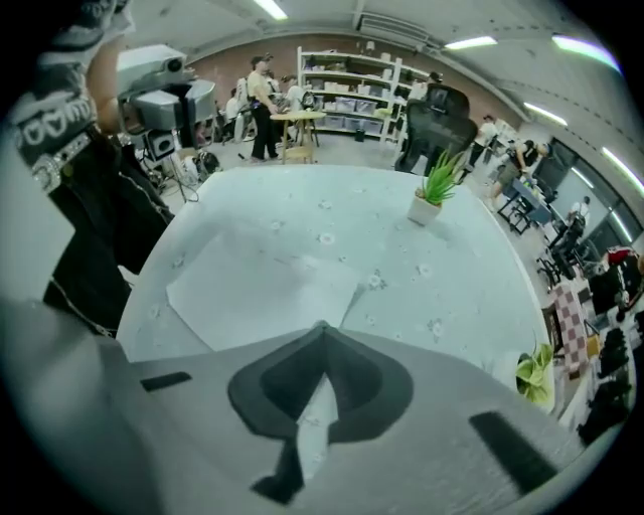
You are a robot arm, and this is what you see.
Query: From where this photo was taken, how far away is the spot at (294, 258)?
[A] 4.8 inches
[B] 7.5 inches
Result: [B] 7.5 inches
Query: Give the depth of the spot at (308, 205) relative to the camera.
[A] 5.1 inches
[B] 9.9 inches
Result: [B] 9.9 inches
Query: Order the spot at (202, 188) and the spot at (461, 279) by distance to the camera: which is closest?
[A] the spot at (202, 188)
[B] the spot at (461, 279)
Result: [B] the spot at (461, 279)
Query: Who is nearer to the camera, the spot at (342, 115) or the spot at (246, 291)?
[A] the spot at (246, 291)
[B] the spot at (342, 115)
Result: [A] the spot at (246, 291)
